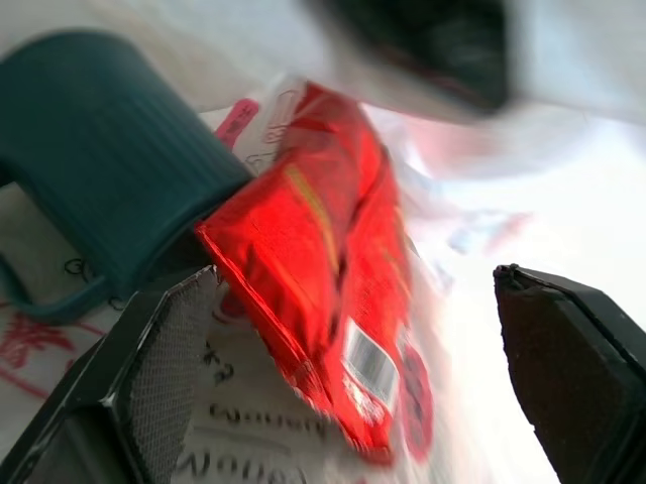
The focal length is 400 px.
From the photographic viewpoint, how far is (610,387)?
0.198 ft

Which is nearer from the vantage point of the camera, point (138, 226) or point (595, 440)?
point (595, 440)

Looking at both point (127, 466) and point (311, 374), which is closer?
point (127, 466)

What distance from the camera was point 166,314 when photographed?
7.3cm

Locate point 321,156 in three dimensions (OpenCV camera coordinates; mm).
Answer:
(1, -28, 130)

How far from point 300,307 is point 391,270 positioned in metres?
0.063

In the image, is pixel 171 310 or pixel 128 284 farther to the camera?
pixel 128 284

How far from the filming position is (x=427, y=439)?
5.79 inches

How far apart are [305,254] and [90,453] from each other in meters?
0.061

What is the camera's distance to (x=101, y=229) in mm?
122

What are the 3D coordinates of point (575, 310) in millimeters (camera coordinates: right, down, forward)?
(47, 12, 72)

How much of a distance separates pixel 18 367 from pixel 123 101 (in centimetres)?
9.4

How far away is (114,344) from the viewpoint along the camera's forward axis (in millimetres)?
65

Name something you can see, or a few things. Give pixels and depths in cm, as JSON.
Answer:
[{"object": "red snack packet", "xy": [323, 252], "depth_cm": 10.9}]

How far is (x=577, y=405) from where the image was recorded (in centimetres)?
6.8

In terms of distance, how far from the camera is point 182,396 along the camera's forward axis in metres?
0.078

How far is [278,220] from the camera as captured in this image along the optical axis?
97mm

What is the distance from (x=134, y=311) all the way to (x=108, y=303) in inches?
3.12
